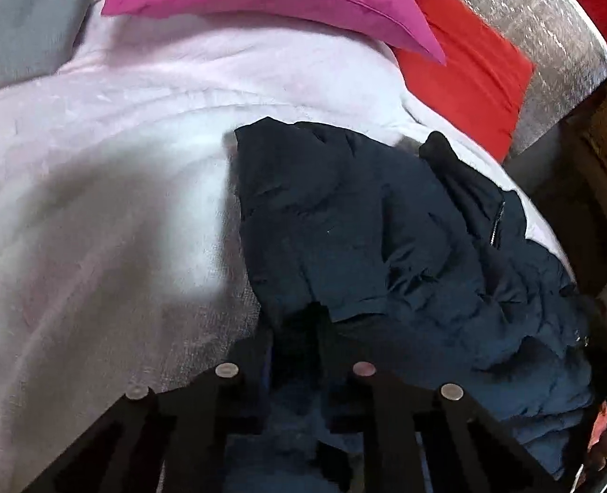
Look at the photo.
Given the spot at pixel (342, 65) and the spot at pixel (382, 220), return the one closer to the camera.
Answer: The spot at pixel (382, 220).
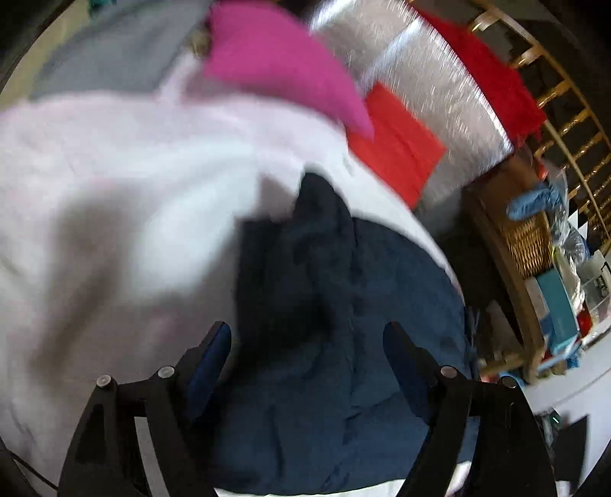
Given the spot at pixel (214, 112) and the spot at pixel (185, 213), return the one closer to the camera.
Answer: The spot at pixel (185, 213).
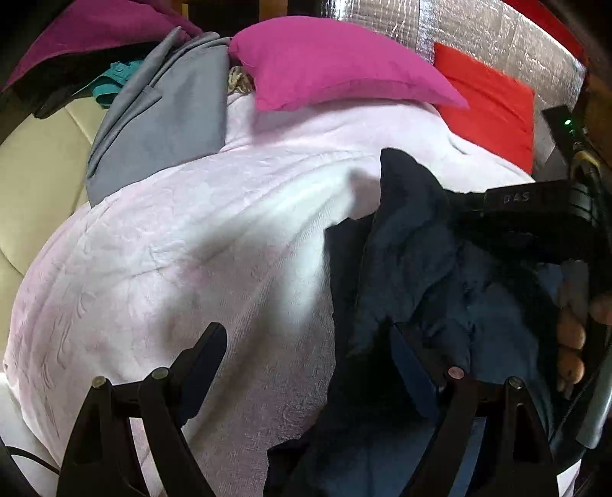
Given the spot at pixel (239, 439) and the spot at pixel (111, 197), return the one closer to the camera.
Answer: The spot at pixel (239, 439).
